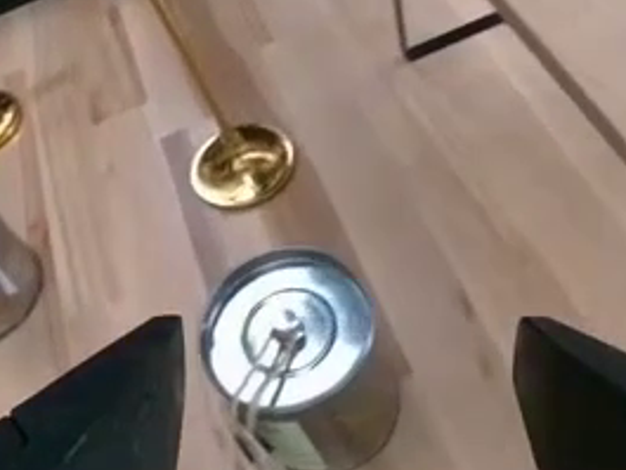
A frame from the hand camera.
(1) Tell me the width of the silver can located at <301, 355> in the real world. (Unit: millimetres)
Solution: Something like 69 mm.
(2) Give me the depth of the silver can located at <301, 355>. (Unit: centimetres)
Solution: The camera is 31.2 cm from the silver can located at <301, 355>.
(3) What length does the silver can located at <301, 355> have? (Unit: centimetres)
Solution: Best guess, 11.1 cm.
